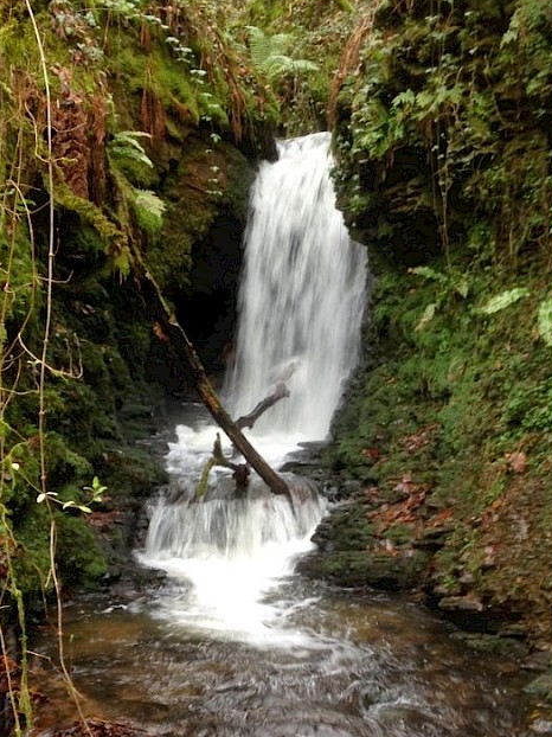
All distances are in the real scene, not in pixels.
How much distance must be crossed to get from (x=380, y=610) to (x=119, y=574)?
2503 millimetres

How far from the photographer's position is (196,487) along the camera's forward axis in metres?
8.96

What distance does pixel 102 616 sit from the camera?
22.7 feet

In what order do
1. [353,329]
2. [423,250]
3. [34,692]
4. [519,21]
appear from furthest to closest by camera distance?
[353,329], [423,250], [519,21], [34,692]

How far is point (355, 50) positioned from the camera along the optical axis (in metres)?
9.86

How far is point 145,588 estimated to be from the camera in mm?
7597

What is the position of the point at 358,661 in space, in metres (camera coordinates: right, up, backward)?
(0.61, -2.17, -5.94)

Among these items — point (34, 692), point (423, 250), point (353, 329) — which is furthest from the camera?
point (353, 329)

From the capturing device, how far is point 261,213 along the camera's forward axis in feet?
40.1

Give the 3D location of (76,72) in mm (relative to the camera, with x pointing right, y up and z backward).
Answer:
(-1975, 2918, -8747)

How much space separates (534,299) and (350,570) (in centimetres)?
295

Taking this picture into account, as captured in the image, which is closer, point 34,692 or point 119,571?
point 34,692

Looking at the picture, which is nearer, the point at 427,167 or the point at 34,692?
the point at 34,692

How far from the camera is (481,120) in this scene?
7790 millimetres

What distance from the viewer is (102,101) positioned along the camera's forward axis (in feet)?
28.3

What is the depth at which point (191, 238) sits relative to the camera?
11.0m

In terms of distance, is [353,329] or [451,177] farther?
[353,329]

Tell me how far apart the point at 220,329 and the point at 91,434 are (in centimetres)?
426

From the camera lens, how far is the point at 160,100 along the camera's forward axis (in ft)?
35.6

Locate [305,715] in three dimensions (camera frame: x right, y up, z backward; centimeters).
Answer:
(18, -223, -516)

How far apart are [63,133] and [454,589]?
5394mm

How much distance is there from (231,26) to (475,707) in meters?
11.2

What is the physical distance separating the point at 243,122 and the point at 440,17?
15.3 feet
